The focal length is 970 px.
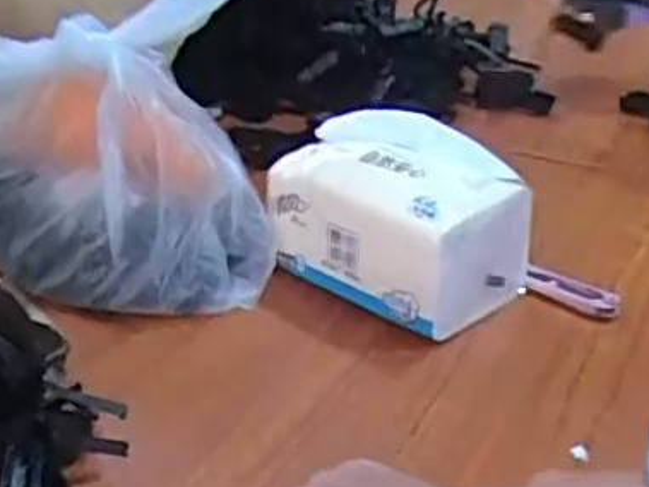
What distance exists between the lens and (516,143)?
0.76 meters

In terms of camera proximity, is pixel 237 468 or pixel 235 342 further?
pixel 235 342

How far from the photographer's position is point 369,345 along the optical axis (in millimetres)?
530

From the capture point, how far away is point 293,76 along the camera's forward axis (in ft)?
2.82

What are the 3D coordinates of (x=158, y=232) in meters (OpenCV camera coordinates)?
(-0.093, -0.006, 0.541)

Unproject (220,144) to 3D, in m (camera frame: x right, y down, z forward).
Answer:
(-0.060, -0.057, 0.555)

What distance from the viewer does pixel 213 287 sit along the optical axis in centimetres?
55.1

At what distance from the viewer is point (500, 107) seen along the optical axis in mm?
836

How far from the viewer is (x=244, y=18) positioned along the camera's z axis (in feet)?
2.76

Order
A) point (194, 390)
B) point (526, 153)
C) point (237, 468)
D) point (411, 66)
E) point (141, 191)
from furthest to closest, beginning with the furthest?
point (411, 66) > point (526, 153) > point (141, 191) > point (194, 390) > point (237, 468)

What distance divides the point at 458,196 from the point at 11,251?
268mm

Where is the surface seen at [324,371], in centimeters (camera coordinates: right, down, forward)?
(0.0, 6.7, 50.9)

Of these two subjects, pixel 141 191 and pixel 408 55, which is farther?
pixel 408 55

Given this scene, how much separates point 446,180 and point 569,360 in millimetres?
115

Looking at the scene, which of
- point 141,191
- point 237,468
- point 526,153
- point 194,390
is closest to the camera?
point 237,468

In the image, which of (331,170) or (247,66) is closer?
(331,170)

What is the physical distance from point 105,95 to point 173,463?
223mm

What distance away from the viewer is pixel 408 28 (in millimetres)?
848

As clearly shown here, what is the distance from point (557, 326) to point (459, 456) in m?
0.13

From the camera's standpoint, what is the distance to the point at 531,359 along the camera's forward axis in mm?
519

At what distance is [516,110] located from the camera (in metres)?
0.82

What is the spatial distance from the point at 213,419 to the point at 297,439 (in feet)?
0.15

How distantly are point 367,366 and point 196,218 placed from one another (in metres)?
0.13
